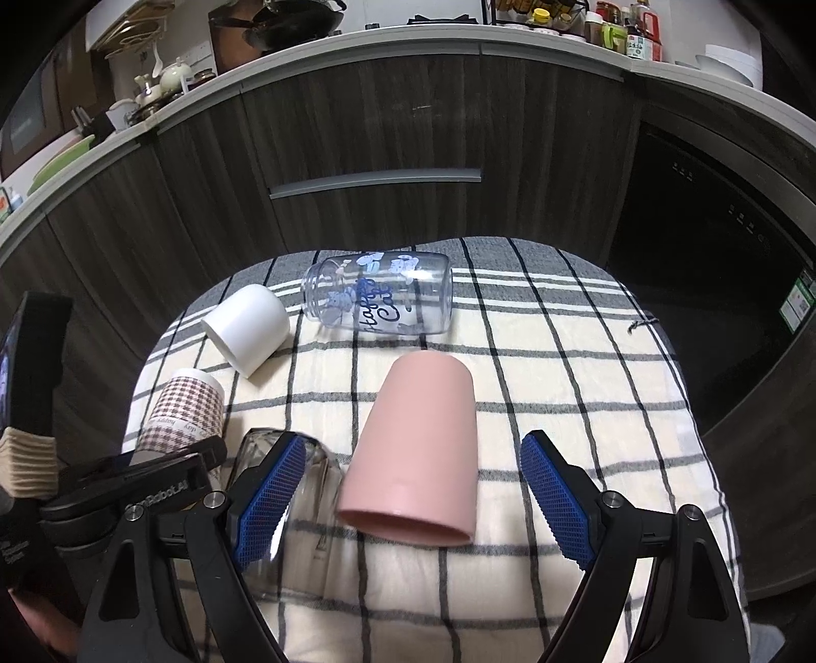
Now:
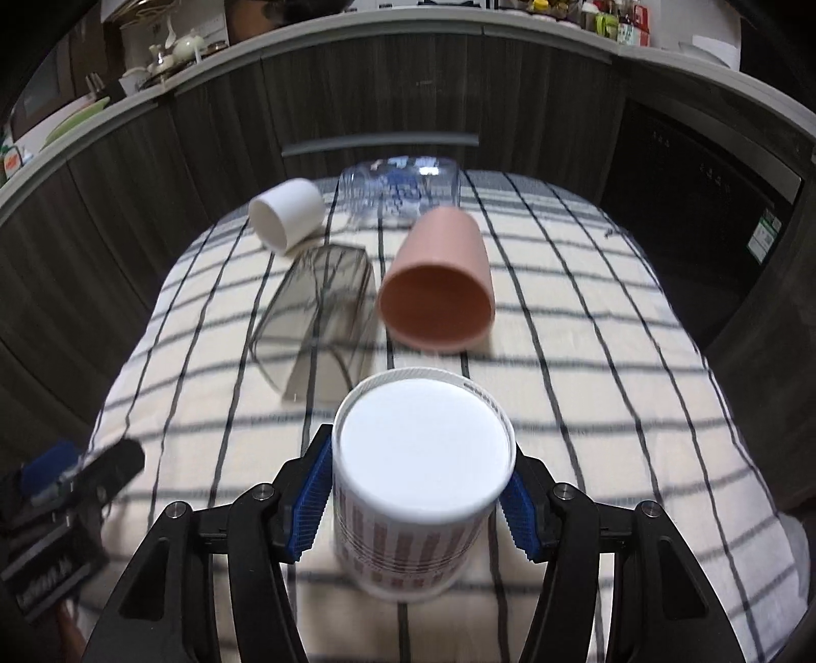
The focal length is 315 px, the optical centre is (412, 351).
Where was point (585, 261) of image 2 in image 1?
[604, 382]
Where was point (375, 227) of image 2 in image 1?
[349, 342]
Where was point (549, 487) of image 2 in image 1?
on the gripper
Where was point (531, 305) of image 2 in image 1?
hidden
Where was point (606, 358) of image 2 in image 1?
hidden
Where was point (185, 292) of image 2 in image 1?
[154, 409]
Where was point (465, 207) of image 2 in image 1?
[460, 304]
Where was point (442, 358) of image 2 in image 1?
[418, 550]
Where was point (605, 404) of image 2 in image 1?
hidden
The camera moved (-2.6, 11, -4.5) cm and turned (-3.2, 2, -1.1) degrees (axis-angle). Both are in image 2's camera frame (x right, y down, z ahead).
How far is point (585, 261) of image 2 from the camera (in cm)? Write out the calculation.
In image 1: (604, 382)
Lens distortion: too large to triangulate
Depth ≈ 28.3 cm
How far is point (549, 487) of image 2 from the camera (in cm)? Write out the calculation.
In image 1: it moves with the camera, so can't triangulate
Depth ≈ 7.8 cm
